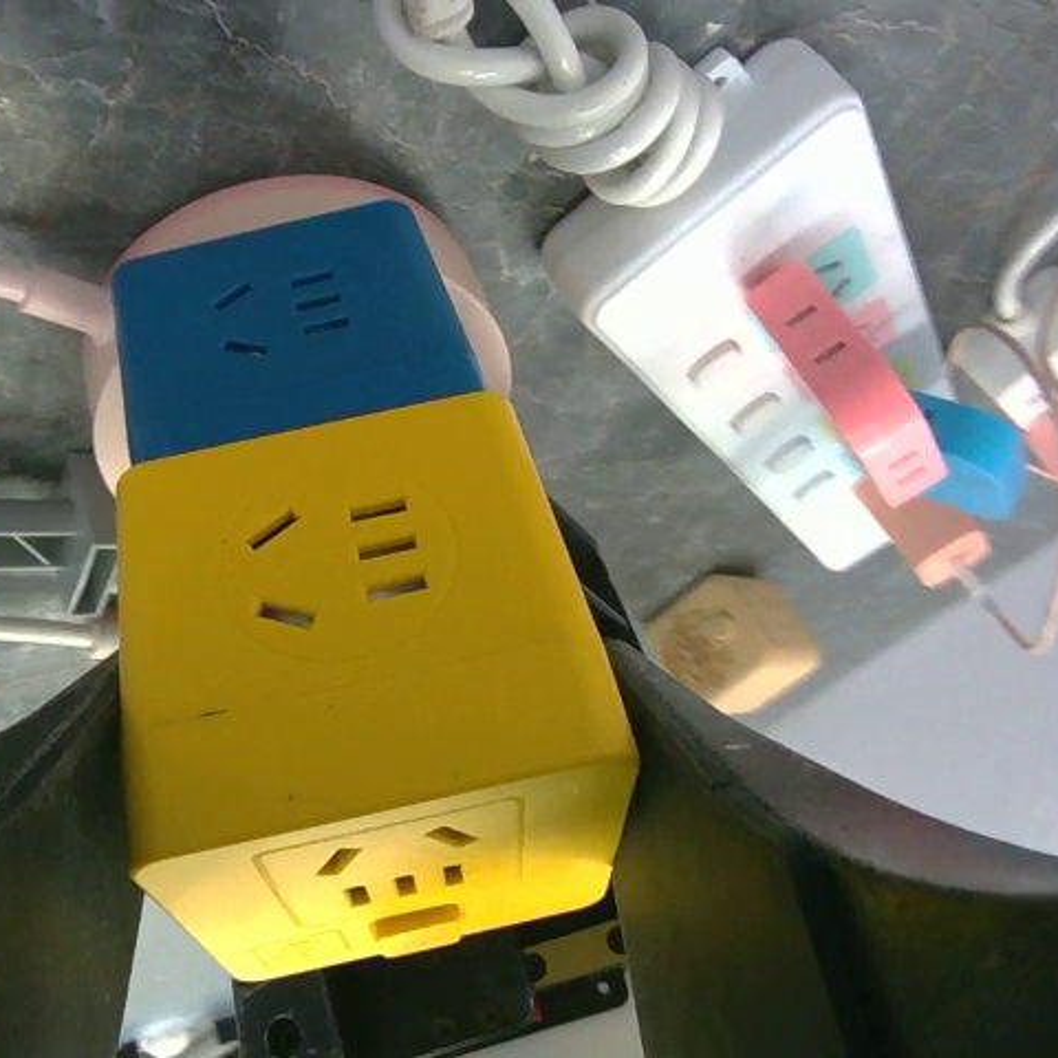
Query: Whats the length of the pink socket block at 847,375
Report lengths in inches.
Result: 2.7 inches
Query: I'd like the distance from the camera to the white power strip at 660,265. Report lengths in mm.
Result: 231 millimetres
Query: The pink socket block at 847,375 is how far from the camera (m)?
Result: 0.223 metres
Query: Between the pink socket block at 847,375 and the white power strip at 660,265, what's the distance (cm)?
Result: 5.1 centimetres
